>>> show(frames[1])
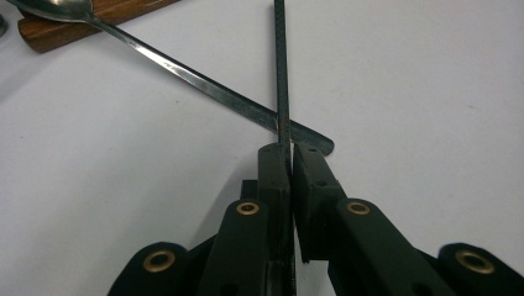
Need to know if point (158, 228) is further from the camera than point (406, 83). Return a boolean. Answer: false
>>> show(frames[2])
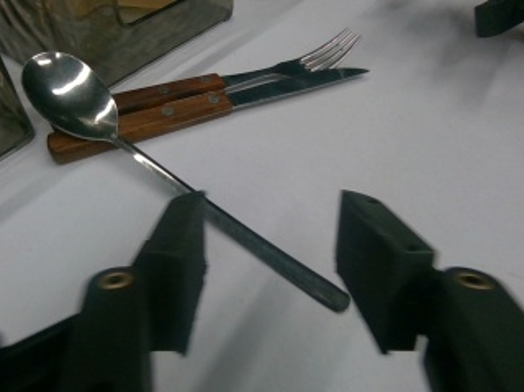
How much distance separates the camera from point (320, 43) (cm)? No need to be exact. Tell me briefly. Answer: It's roughly 28 centimeters from the lens.
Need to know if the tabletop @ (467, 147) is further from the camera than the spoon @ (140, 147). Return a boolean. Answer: true
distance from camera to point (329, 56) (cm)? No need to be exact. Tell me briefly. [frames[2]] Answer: Estimated at 26 centimeters.
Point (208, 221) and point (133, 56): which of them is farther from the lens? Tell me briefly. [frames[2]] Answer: My answer is point (133, 56).
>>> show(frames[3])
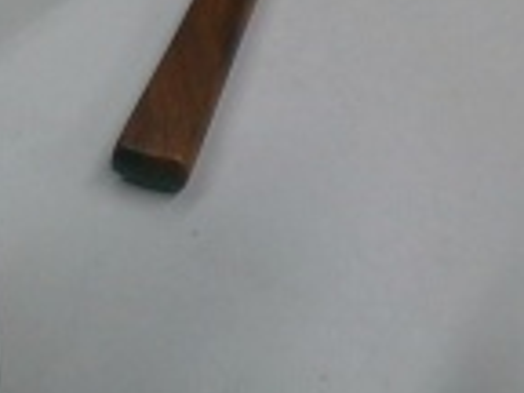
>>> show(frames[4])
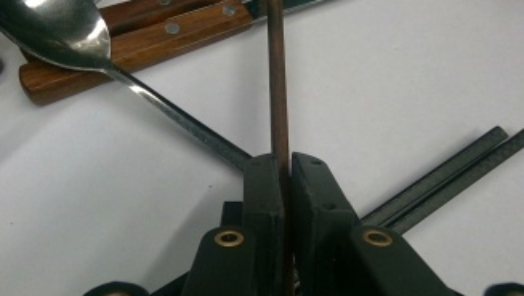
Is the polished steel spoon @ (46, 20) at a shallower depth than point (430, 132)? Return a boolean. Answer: true
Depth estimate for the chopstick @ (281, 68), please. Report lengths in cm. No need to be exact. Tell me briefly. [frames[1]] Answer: The depth is 14 centimeters.
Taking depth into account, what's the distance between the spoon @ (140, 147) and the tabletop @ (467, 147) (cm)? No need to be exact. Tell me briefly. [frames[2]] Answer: ~19 centimeters
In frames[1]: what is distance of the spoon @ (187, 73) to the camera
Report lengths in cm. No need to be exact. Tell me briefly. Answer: That's 13 centimeters.
